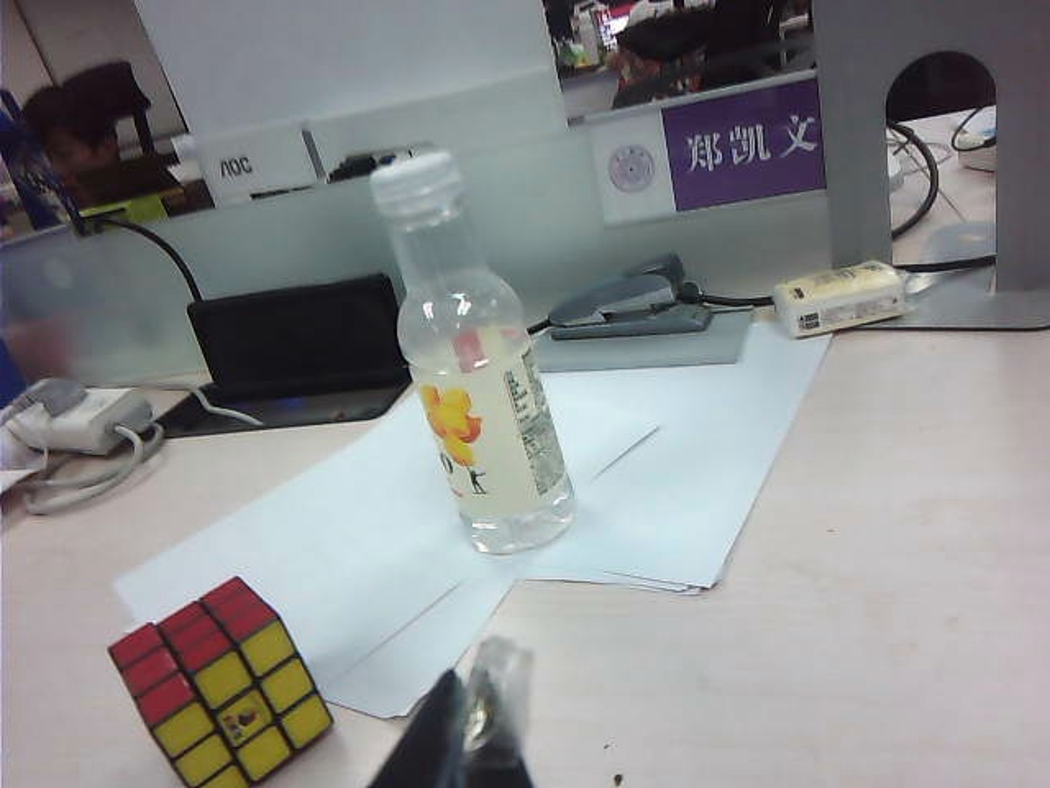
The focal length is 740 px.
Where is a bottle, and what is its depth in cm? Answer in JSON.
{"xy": [473, 383], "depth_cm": 35.3}
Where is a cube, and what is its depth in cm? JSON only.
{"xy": [222, 680], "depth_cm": 28.6}
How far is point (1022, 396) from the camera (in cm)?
41.5
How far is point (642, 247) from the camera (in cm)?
62.7
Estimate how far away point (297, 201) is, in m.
0.699
